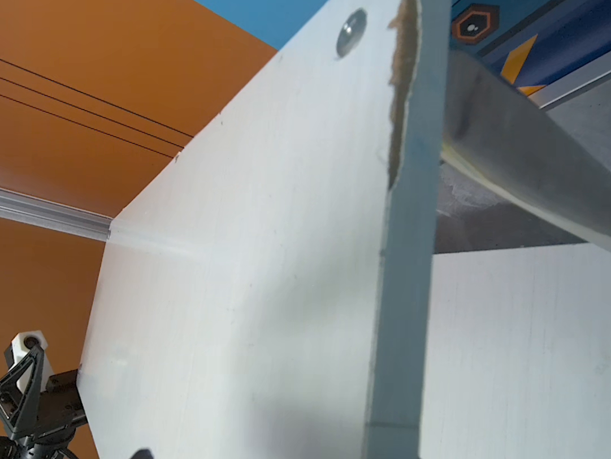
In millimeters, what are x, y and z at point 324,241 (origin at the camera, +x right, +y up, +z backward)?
(4, -3, -94)

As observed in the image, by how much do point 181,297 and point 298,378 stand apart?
104 mm

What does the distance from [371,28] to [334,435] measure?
88mm

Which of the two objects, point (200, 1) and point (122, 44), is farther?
point (122, 44)

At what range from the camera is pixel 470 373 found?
353 millimetres

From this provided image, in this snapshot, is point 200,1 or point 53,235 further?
point 53,235

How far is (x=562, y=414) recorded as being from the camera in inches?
11.40

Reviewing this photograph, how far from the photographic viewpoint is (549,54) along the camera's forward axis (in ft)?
1.39

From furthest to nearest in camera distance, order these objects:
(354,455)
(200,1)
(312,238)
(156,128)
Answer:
1. (156,128)
2. (200,1)
3. (312,238)
4. (354,455)

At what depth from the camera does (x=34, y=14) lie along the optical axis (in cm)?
38.1

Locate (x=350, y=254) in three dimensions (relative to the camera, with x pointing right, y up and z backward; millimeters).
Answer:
(10, -5, -86)

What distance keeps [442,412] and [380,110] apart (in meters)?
0.35

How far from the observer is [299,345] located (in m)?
0.09

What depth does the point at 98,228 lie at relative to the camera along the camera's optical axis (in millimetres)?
822

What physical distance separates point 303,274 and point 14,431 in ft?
1.45

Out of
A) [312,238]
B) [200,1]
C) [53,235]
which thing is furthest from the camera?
[53,235]

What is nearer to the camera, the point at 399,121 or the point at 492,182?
the point at 399,121

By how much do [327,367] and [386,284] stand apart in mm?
22

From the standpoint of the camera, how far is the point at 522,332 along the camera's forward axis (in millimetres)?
331

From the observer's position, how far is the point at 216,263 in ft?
0.49

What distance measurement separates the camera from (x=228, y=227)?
14.7cm

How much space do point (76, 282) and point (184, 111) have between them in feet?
1.66

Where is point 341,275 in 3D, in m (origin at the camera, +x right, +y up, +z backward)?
(0.008, -0.010, -0.087)
